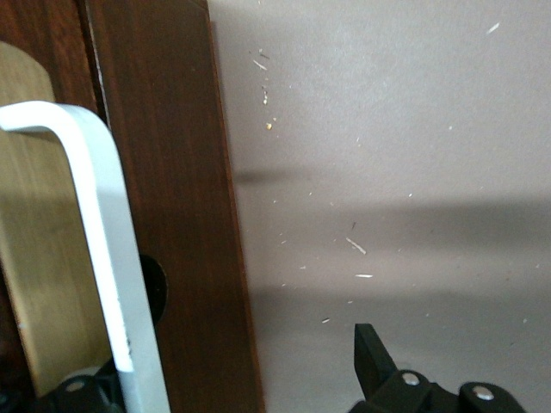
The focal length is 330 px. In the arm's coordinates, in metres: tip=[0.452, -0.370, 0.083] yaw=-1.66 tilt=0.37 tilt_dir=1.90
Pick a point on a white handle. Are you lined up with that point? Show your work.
White handle: pixel (87, 139)
Going straight down, the gripper lands at: (306, 264)
Error right in the image ≈ -0.028 m
Error up in the image ≈ 0.097 m
Image right, in the arm's axes = (cos(yaw), sin(yaw)) = (cos(-1.66), sin(-1.66)) = (-0.089, -0.996)
Image up, in the arm's axes = (-sin(yaw), cos(yaw)) = (0.996, -0.089)
Move = error right × image right + error up × image up = -0.028 × (-0.089, -0.996) + 0.097 × (0.996, -0.089) = (0.099, 0.019) m
Target = tip + move = (0.452, -0.370) + (0.099, 0.019) = (0.551, -0.351) m
Distance to move = √(0.099² + 0.019²) = 0.101 m
Lined up (within 0.02 m)? 0.101 ≥ 0.02, so no
